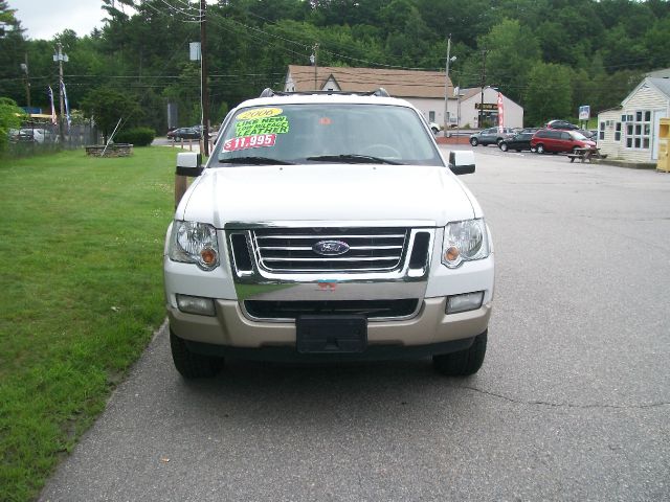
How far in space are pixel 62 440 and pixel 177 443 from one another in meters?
0.61

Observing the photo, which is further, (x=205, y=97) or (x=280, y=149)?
(x=205, y=97)

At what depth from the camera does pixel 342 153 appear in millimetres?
5141

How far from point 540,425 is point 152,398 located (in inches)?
92.3

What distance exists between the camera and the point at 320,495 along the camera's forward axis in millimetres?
3137

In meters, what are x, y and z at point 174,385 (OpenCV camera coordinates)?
(-1.06, 0.89, 4.55)

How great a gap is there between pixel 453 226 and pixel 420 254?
0.29 metres

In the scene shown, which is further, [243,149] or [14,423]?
[243,149]

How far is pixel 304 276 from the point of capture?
147 inches

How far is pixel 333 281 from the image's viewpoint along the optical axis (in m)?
3.71

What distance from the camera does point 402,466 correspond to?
3.41 metres

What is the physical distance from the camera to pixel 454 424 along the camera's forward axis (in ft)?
12.9

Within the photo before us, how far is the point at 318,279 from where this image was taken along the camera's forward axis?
3.72m

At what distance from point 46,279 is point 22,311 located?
1.20 m

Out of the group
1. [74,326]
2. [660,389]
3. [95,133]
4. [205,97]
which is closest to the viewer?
[660,389]

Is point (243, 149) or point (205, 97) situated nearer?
point (243, 149)

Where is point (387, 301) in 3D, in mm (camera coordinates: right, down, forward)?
(295, 283, 3838)

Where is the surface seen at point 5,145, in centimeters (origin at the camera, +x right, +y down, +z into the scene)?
(-1114, -356, 2330)

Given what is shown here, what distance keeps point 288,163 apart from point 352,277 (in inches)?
59.4

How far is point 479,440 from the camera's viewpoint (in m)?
3.71

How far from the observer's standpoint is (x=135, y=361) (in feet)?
16.4

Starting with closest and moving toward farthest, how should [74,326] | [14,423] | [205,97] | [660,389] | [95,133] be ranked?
[14,423] < [660,389] < [74,326] < [205,97] < [95,133]

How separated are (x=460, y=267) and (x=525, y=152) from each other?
154ft
